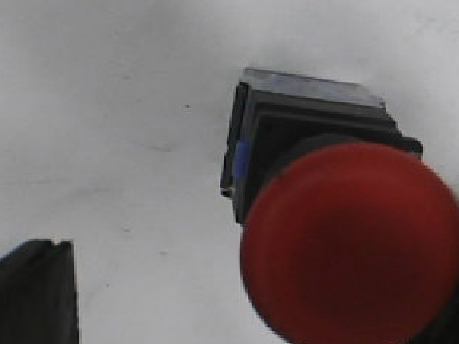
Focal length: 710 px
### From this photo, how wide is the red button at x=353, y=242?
0.038 m.

